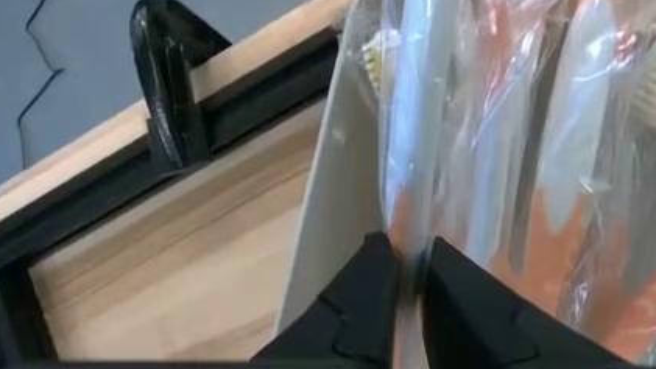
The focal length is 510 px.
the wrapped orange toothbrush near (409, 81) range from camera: 4.3 in
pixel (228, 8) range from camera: 47.7 in
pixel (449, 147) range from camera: 4.8 in
